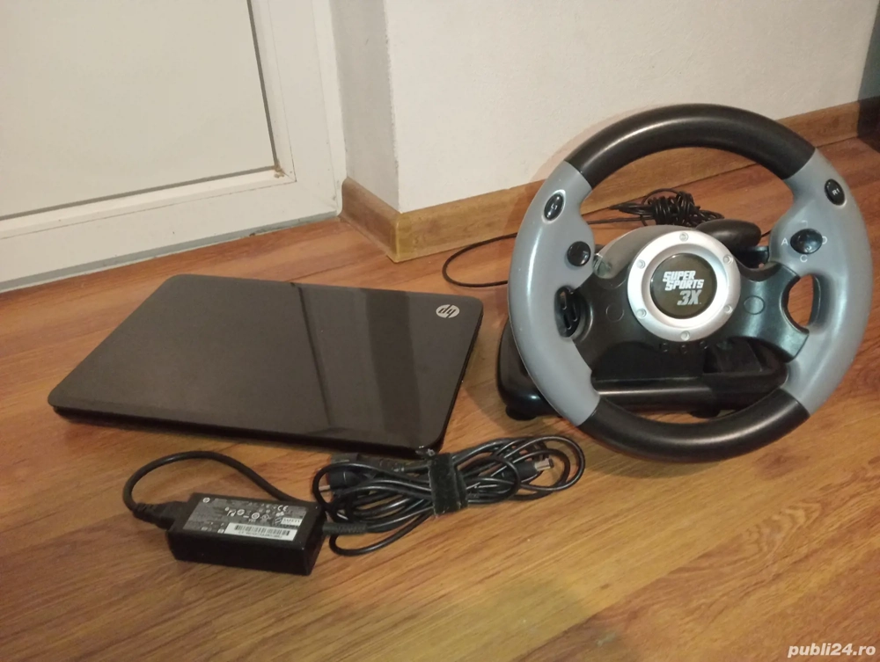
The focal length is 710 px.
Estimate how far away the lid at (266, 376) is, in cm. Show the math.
Opposite edges: (72, 370), (456, 400)
Physical span ≈ 39.5 cm
Span in the image = sqrt((456 - 72)^2 + (400 - 370)^2) = 385 px
Depth = focal length * physical span / span in the image = 710 * 39.5 / 385 = 72.8 cm
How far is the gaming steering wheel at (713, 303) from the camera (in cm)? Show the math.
Opposite edges: (509, 282), (873, 282)
Physical span ≈ 27.2 cm
Span in the image = 873 - 509 = 364 px
Depth = focal length * physical span / span in the image = 710 * 27.2 / 364 = 53.1 cm
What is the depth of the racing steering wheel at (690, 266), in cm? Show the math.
Opposite edges: (509, 282), (873, 282)
Physical span ≈ 27.2 cm
Span in the image = 873 - 509 = 364 px
Depth = focal length * physical span / span in the image = 710 * 27.2 / 364 = 53.1 cm
